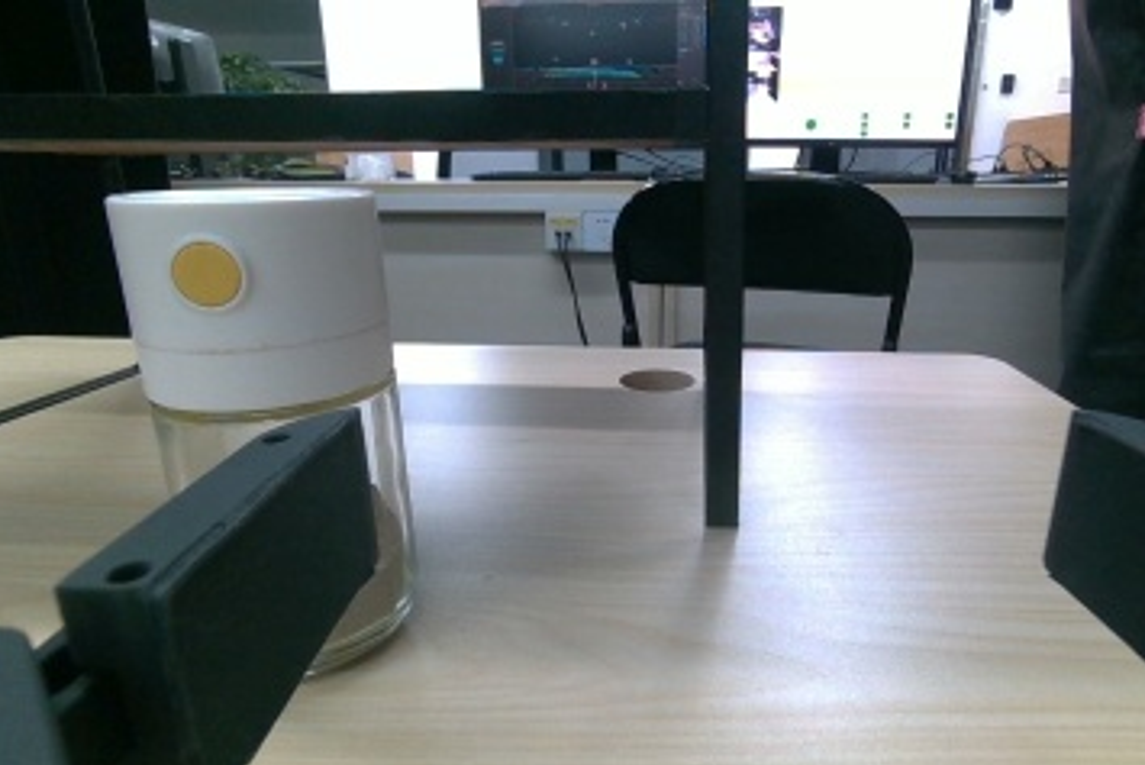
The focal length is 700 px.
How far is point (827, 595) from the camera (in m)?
0.23
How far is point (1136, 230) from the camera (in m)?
1.17
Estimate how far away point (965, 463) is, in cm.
34.1
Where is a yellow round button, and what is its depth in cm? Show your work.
Location: (204, 266)
Endpoints: (172, 274), (243, 274)
Size in the image = 243 - 172 = 71 px
Physical size ≈ 1.7 cm
Distance from the camera = focal length × physical size / size in the image = 700 × 1.7 / 71 = 16.8 cm
